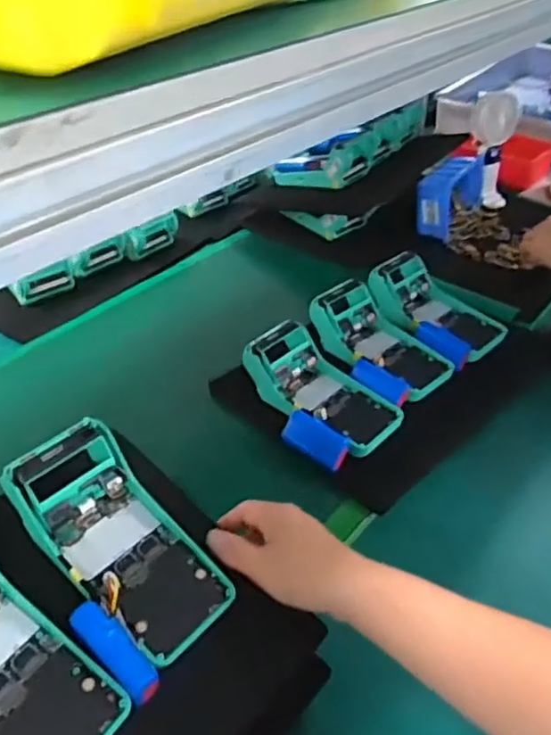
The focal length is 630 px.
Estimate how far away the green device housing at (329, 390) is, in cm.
66.6
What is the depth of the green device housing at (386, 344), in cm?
71.8
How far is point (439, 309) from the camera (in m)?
0.744
